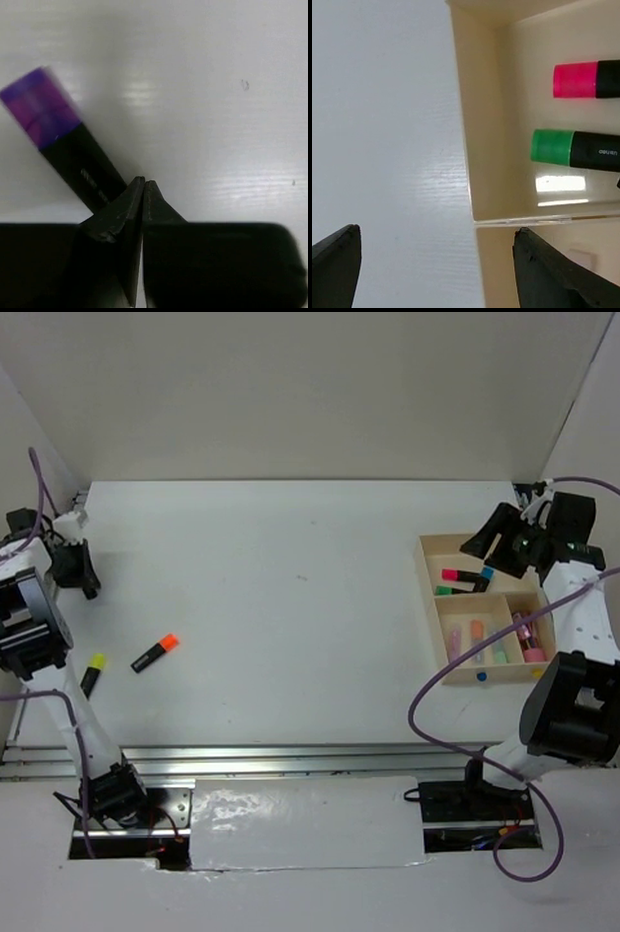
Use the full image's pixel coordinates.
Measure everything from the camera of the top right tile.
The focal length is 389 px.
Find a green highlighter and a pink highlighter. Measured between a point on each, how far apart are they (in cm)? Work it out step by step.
Green highlighter: at (590, 148), depth ≈ 28.3 cm
Pink highlighter: at (615, 79), depth ≈ 27.2 cm
Gap in the image plane ≈ 5.0 cm
Depth gap = 28.3 − 27.2 = 1.1 cm
Straight-line distance = √(gap in the image plane² + depth gap²) = √(5.0² + 1.1²) = 5.1 cm
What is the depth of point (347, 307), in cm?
13.1
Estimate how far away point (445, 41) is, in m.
0.364
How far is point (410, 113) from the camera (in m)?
0.391
